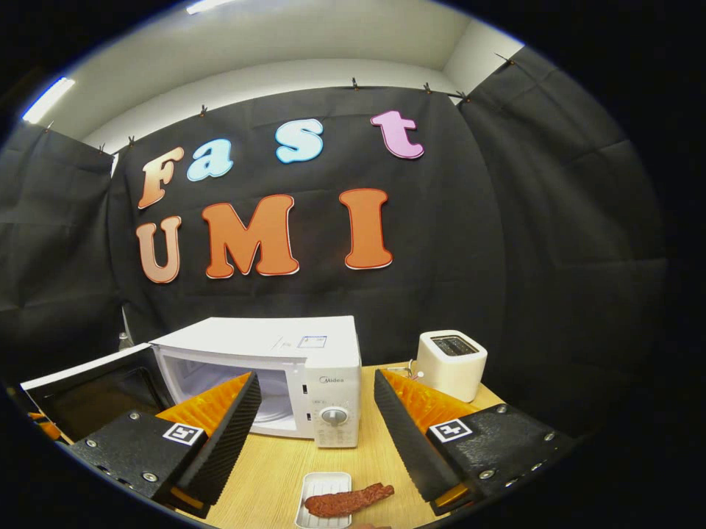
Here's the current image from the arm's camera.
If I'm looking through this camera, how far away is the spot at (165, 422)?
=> 0.052 m
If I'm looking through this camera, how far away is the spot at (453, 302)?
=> 0.800 m
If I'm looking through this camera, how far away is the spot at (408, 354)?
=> 0.791 m
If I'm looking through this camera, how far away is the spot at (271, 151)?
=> 0.777 m
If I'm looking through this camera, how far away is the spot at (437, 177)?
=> 0.811 m
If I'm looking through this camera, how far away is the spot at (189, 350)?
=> 0.323 m
